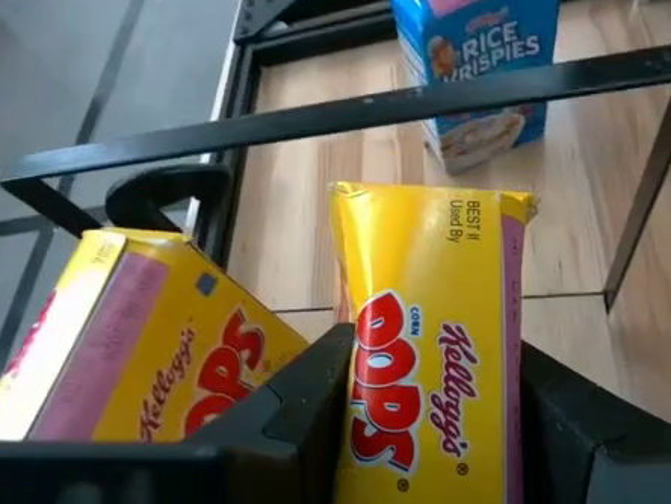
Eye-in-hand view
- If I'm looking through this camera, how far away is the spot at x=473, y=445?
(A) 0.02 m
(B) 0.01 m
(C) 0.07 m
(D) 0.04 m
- C
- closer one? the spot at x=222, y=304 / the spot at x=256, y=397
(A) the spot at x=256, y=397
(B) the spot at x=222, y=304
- A
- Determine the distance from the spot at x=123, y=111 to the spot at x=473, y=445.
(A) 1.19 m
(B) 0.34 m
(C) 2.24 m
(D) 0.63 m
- C
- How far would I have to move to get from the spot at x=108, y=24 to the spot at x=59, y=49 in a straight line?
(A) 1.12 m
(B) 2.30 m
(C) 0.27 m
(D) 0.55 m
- C
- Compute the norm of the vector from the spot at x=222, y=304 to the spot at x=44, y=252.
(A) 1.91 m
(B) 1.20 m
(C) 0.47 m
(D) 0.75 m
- A
